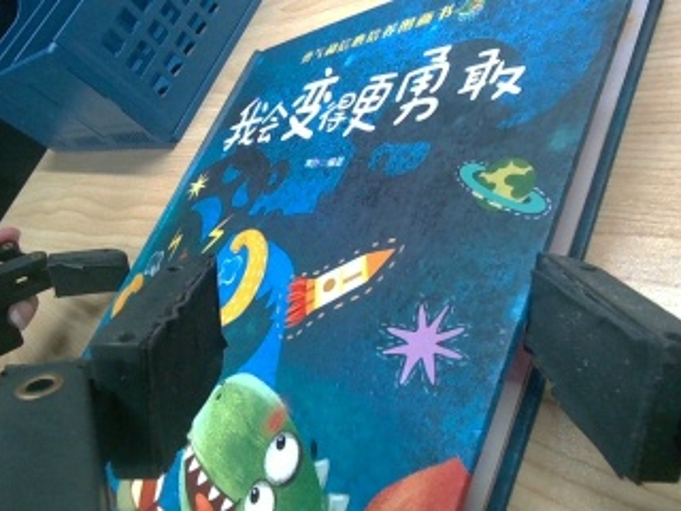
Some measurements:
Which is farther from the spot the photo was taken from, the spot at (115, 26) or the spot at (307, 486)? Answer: the spot at (115, 26)
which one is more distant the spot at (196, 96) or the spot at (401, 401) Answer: the spot at (196, 96)
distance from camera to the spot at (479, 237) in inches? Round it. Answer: 5 inches
